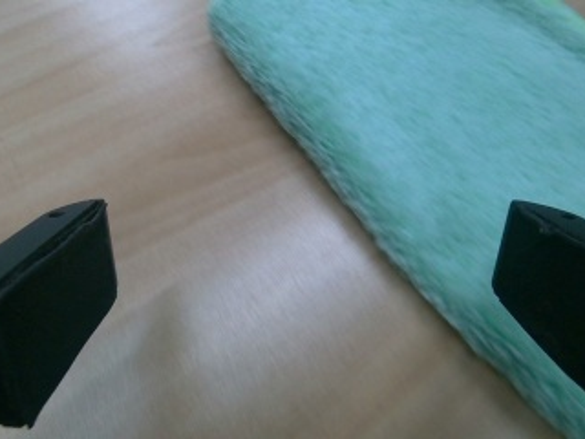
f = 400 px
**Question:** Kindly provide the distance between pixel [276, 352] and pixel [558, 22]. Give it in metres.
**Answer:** About 0.177 m

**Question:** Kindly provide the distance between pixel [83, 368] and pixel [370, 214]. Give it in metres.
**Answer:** About 0.098 m

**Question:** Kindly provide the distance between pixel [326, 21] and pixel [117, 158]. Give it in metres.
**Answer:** About 0.103 m

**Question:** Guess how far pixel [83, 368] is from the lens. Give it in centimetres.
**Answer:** About 10.9 cm

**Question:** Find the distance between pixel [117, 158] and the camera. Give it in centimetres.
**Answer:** About 14.1 cm

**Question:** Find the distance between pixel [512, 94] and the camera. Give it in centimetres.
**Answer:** About 15.6 cm

